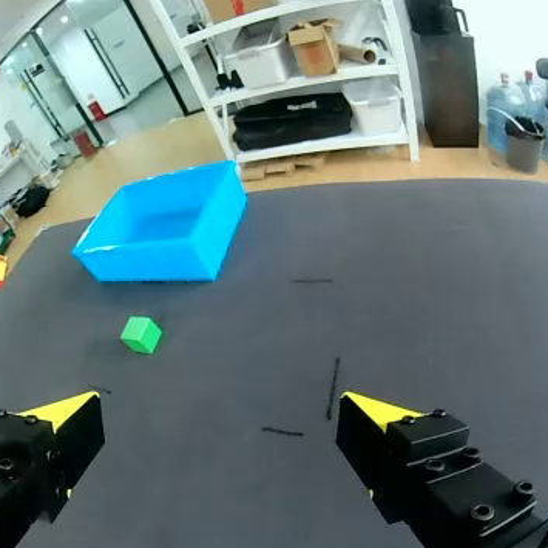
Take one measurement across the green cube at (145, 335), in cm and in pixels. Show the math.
Physical size ≈ 4.3 cm
Endpoints: (126, 325), (158, 343)
Size in pixels = √((158 - 126)² + (343 - 325)²) = 37 px
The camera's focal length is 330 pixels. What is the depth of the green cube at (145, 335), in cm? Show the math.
Depth = focal length · physical size / size in pixels = 330 · 4.3 / 37 = 38.4 cm
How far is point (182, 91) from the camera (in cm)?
329.4
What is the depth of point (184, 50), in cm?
144.0
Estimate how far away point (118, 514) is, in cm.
24.1
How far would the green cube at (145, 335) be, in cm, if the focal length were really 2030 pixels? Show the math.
Depth = focal length · physical size / size in pixels = 2030 · 4.3 / 37 = 235.9 cm
